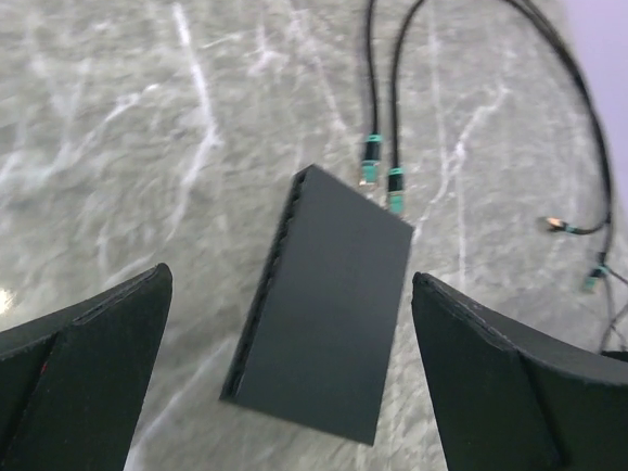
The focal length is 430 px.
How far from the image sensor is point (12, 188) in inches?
8.17

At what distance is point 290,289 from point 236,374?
0.06m

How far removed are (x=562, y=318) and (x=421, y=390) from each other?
0.24m

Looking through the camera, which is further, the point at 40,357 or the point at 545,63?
the point at 545,63

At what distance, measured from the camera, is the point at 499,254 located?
42.8cm

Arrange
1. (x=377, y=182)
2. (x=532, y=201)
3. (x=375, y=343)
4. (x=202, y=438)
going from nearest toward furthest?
(x=202, y=438) → (x=375, y=343) → (x=377, y=182) → (x=532, y=201)

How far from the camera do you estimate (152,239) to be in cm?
24.2

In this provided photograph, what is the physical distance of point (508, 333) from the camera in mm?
91

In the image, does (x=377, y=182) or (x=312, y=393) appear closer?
(x=312, y=393)

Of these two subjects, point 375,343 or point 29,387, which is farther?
point 375,343

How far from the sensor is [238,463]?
24.3cm

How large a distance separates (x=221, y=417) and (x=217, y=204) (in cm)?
12.7

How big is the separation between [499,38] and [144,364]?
565mm

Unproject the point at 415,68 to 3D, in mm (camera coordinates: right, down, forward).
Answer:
(100, -164, 415)

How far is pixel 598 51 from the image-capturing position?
0.66m

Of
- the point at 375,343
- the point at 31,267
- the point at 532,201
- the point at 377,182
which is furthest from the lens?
the point at 532,201

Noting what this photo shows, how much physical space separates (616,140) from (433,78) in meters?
0.41

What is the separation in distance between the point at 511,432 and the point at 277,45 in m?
0.31

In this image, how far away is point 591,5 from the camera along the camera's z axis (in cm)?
66.2

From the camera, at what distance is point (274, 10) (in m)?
0.33

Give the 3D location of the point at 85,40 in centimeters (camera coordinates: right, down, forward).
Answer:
(-13.4, -11.4, 24.2)

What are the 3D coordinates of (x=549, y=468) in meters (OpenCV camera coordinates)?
(0.038, 0.037, 0.069)

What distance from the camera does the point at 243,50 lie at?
30.3 cm
